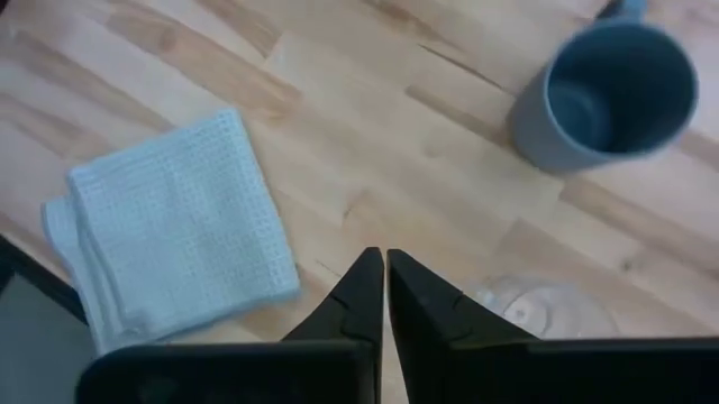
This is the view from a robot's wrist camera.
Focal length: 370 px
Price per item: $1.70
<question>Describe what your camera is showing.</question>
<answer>A black gripper is above a light wooden surface with a folded pale blue cloth, a blue-grey mug and a clear, round object partly hidden by the gripper.</answer>
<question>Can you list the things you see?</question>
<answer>A mug, a folded cloth, a clear round object and a gripper.</answer>
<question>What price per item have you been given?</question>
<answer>$1.70 per item</answer>
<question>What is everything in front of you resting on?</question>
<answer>The things in front of you are resting on a wooden surface.</answer>
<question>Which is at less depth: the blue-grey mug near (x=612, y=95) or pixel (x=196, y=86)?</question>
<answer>the blue-grey mug near (x=612, y=95)</answer>
